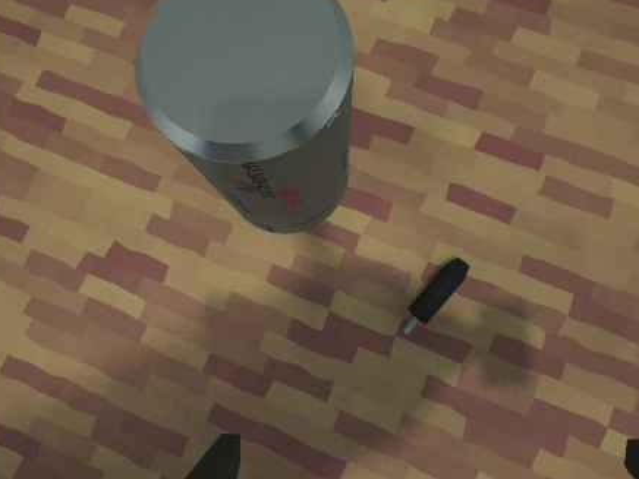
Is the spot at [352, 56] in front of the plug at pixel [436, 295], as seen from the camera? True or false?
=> True.
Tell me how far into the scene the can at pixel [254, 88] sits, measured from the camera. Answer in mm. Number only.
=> 132
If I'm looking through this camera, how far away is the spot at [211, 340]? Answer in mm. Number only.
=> 241
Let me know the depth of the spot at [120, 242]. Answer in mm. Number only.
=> 252
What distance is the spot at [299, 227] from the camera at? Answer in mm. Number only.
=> 233
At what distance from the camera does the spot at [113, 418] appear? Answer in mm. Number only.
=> 236
